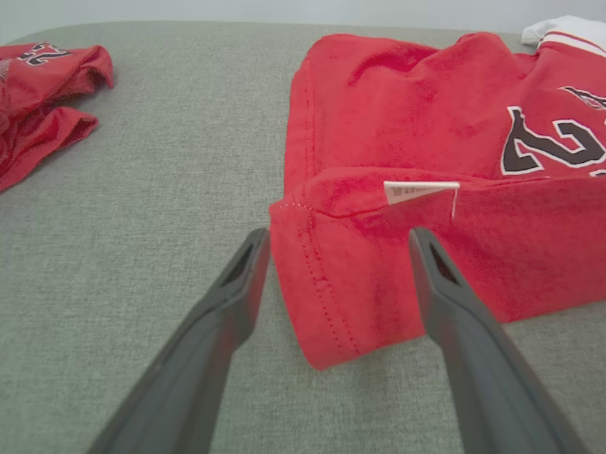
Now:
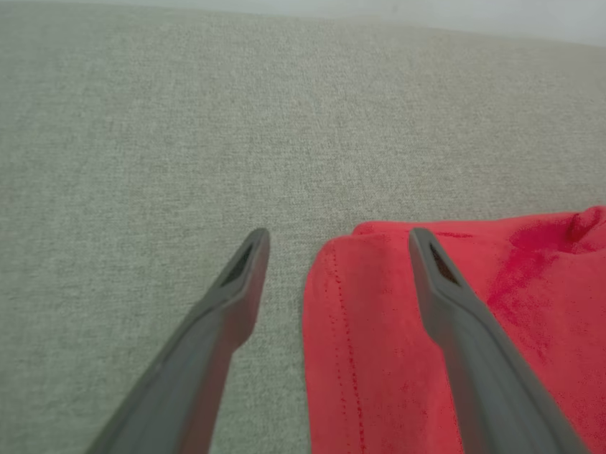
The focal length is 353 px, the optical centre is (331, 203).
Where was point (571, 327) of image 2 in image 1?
[476, 121]
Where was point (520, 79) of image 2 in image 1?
hidden
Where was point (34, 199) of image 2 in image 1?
[167, 79]
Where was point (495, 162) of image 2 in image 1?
hidden
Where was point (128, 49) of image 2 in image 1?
[220, 31]
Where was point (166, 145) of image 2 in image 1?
[239, 62]
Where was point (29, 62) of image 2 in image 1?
[166, 36]
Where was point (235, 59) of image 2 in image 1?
[283, 34]
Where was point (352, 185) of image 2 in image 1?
hidden
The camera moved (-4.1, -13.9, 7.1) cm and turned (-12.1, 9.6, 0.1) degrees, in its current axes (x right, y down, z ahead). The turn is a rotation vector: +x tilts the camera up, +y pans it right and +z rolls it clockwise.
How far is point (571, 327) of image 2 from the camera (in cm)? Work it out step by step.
In image 1: (476, 121)
Lens distortion: too large to triangulate
Depth by eye ≈ 13.1 cm
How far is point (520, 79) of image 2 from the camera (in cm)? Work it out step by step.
In image 1: hidden, so can't triangulate
Depth by eye ≈ 24.7 cm
